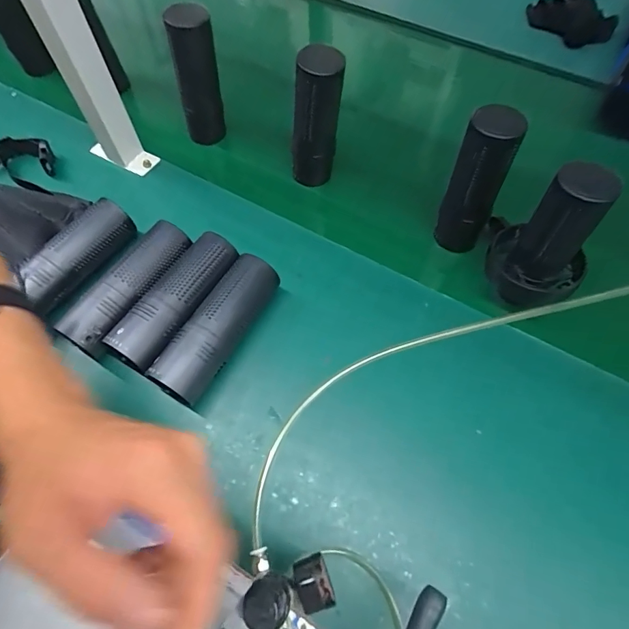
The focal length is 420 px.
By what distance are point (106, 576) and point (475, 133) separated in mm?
437

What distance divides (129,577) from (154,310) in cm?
30.3

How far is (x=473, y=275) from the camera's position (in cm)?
54.0

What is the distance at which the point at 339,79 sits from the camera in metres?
0.451

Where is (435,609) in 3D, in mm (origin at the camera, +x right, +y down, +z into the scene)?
(79, 194, 276)

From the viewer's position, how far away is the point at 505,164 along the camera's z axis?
41.7 centimetres

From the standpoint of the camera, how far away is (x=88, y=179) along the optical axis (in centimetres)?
58.3

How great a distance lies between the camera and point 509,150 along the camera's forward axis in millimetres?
403

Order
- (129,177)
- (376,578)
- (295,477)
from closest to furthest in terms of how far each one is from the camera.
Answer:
(376,578) → (295,477) → (129,177)

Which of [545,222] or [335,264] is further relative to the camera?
[335,264]

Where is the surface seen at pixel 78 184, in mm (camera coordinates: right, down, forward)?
(-326, -180, 581)

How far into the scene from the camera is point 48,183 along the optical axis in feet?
1.890

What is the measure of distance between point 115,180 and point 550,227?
1.787 feet

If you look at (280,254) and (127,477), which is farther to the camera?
(280,254)

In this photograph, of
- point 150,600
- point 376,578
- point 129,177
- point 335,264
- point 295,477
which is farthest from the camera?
point 129,177

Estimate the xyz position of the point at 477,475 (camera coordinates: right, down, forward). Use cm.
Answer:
(15.9, 15.7, 40.9)

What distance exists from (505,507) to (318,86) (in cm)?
47.6

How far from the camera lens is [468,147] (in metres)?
0.423

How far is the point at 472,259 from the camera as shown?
0.534m

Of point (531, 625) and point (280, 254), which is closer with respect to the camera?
point (531, 625)

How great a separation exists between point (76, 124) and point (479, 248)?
1.973 feet

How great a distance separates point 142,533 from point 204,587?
31 mm

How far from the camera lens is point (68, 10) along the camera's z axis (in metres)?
0.427
